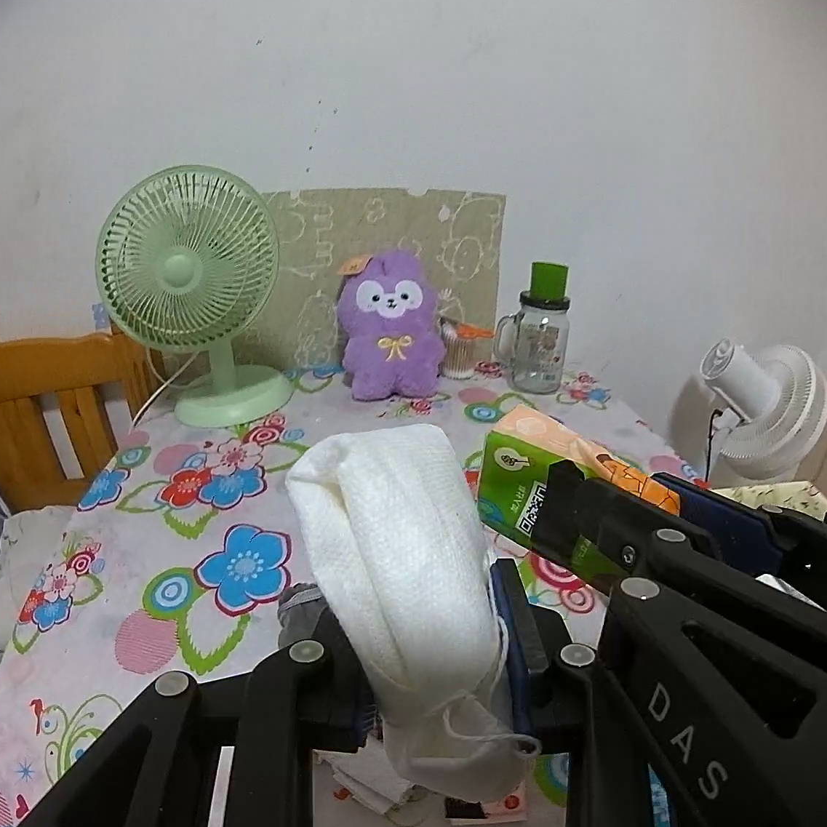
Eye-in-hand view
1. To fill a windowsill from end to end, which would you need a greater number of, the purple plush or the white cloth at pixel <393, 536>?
the white cloth
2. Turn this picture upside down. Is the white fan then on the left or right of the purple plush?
left
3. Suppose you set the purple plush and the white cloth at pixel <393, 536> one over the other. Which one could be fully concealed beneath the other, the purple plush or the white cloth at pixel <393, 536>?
the white cloth
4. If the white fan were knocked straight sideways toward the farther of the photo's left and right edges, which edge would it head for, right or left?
left
